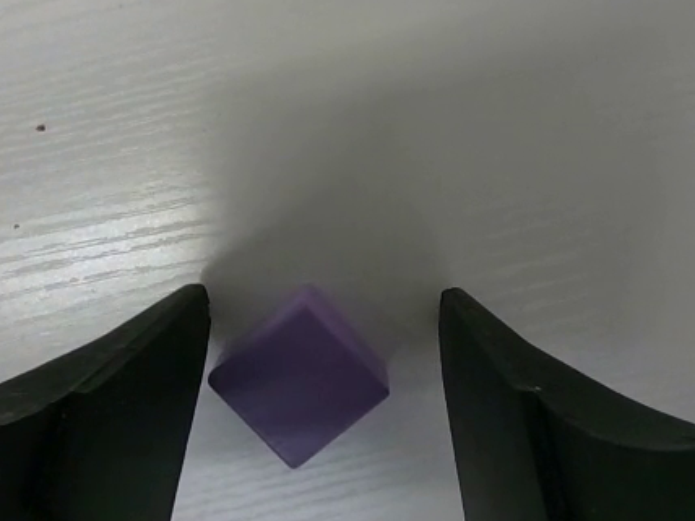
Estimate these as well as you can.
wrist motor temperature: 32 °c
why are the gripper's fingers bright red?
they aren't red, the gripper's fingers are black.
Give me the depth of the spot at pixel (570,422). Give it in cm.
7.1
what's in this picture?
a purple cube sits on a pale, streaky surface between two dark gripper fingers.
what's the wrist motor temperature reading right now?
the wrist motor is at 32 °c.
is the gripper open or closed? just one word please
open
